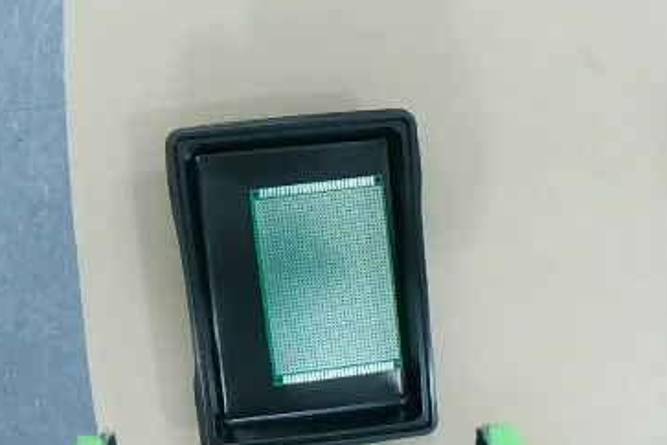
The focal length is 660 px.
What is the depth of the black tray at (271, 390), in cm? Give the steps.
Physical span ≈ 13.3 cm
Opposite edges: (188, 295), (426, 269)
Span in pixels = √((426 - 188)² + (295 - 269)²) = 239 px
Depth = focal length · physical span / span in pixels = 660 · 13.3 / 239 = 36.7 cm
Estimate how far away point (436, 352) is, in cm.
40.6
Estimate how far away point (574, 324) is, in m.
0.413
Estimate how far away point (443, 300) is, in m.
0.404
